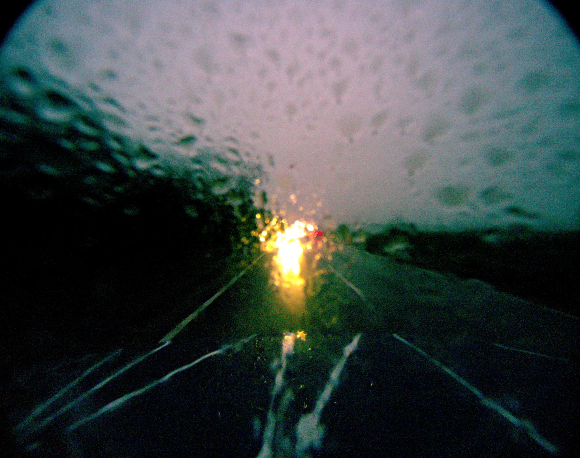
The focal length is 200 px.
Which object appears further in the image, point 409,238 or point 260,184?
point 260,184

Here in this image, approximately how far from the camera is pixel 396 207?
7.51 feet

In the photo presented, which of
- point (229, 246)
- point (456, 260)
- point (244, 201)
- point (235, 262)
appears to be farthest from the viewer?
point (244, 201)

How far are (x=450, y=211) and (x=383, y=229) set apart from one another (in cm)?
1851

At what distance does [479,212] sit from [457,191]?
0.99 ft

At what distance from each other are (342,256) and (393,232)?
7999 mm

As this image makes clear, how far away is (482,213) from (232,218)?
29036 millimetres

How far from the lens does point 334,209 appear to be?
101 inches

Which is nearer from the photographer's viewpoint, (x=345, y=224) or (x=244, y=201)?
(x=345, y=224)

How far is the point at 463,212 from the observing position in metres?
1.90

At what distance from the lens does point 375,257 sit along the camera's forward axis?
12093 mm

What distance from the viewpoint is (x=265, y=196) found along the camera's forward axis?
24728 mm

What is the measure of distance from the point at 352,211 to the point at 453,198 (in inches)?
37.9

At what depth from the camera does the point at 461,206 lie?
1.78 metres

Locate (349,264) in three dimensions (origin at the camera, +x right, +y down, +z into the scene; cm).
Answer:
(274, 156, 959)

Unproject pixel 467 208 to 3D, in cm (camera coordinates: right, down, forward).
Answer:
(167, -22, 193)

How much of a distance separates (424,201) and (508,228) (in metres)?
0.78

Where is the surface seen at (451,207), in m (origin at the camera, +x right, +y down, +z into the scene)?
(1.57, -0.23, 1.99)

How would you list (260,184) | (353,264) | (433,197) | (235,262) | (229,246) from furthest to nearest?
(260,184), (229,246), (235,262), (353,264), (433,197)

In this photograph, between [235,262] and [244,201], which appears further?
[244,201]

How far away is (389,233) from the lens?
18.7 m

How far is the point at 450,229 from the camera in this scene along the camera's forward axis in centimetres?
205

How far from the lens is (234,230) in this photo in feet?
97.3
